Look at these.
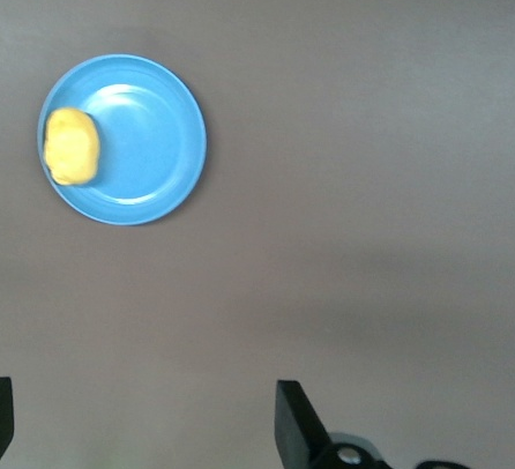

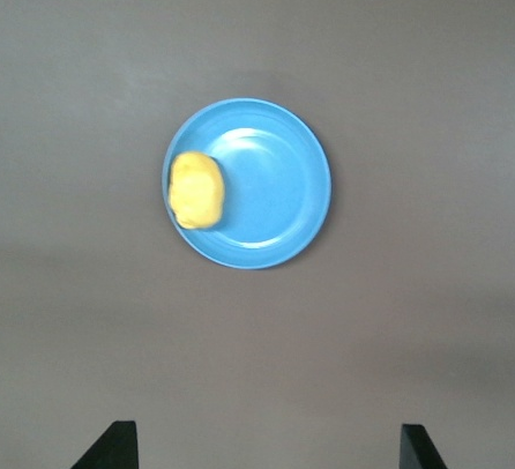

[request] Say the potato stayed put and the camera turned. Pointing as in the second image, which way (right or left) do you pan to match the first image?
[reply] right
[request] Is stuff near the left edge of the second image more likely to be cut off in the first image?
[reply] yes
